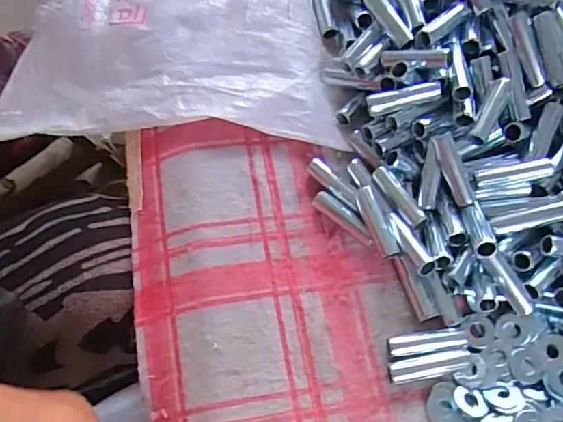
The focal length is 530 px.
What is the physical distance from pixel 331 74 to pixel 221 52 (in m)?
0.073

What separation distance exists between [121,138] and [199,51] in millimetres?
515

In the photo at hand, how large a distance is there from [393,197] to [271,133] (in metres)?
0.086

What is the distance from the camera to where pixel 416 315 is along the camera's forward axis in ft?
0.963

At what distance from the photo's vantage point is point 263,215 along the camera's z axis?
0.316 m

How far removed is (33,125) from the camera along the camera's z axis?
0.382 m

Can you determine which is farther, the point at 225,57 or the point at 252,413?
the point at 225,57

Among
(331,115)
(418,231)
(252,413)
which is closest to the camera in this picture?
(252,413)

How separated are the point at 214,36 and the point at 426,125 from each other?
0.494ft

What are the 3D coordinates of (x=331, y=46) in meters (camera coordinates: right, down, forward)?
(0.034, -0.113, 0.365)

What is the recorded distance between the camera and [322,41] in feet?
1.183

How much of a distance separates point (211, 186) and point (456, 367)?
171 millimetres

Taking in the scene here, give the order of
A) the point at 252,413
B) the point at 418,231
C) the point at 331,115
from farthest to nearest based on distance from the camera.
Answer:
the point at 331,115
the point at 418,231
the point at 252,413

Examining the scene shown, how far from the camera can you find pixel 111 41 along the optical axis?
36.5 centimetres

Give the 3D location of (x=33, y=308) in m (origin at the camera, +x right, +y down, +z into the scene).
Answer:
(-0.144, 0.056, 0.313)

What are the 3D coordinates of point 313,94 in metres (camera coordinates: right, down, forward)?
(0.021, -0.075, 0.343)

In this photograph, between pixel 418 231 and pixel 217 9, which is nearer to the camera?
pixel 418 231

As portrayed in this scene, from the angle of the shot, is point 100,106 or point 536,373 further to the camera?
point 100,106

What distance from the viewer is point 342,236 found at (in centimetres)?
31.4

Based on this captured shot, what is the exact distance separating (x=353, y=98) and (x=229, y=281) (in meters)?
0.141

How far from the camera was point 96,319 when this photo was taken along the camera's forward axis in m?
0.322

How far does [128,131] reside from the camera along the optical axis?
35.5 centimetres

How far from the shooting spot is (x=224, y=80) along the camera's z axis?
339 millimetres
